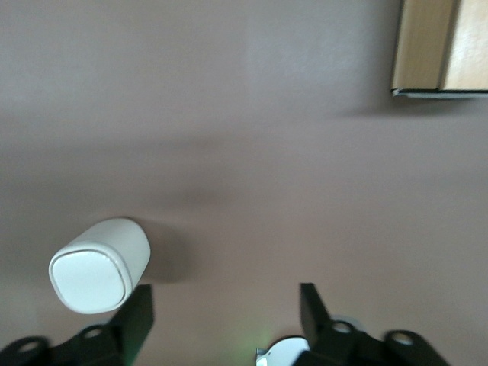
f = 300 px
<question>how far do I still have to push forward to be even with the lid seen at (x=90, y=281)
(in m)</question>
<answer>around 0.311 m</answer>
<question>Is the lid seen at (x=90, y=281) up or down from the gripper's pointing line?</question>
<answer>down</answer>
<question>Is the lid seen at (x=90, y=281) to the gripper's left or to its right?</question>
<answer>left</answer>
